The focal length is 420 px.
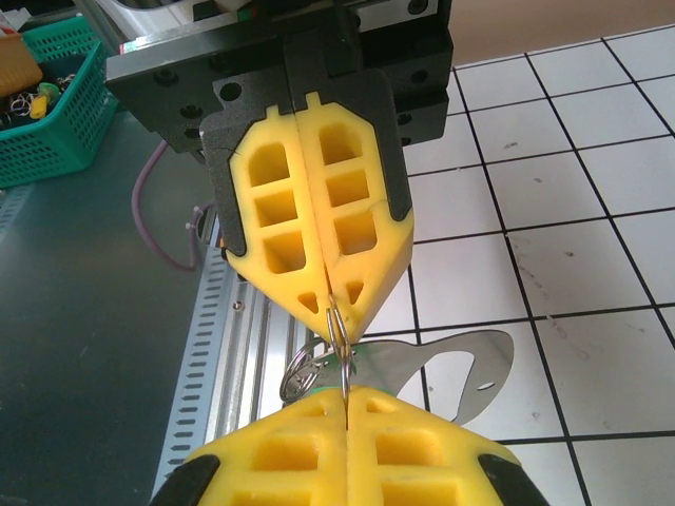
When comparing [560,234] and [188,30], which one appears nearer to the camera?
[188,30]

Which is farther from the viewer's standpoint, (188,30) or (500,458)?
(188,30)

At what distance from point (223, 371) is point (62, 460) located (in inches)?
6.52

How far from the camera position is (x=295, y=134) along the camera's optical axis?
0.361 feet

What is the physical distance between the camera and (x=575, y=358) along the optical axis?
0.338 meters

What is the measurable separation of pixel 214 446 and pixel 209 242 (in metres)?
0.457

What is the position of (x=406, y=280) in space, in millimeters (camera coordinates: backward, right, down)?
(-414, 69, 23)

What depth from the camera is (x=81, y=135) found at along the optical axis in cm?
61.5

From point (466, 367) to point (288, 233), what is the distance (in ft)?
0.947

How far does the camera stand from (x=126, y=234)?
0.541 metres

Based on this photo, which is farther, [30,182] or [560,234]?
[30,182]

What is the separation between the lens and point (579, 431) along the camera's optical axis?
1.013 ft

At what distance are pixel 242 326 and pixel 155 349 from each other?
96mm

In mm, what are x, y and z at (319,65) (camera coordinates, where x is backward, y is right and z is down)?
(-110, -5, -51)

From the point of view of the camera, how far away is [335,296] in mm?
110

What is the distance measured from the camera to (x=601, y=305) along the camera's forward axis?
0.359 metres

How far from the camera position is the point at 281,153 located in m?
0.114

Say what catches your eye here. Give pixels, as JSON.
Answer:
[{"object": "smaller ring", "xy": [295, 368]}]
